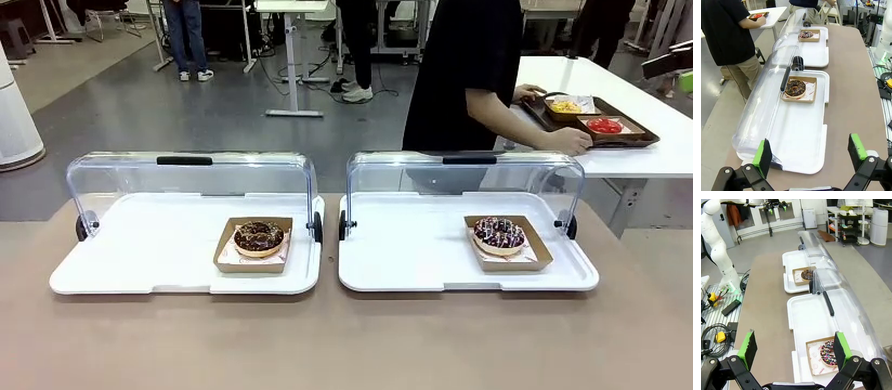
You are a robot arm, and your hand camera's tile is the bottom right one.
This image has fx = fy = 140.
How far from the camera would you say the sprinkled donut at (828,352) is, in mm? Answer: 451 millimeters
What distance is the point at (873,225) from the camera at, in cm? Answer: 258.9 centimeters
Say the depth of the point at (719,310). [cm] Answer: 95.1 centimeters
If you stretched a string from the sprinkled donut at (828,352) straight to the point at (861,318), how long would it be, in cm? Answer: 20.9 centimeters
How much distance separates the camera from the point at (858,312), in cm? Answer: 57.2 centimeters
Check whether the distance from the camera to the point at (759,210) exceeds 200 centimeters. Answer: yep
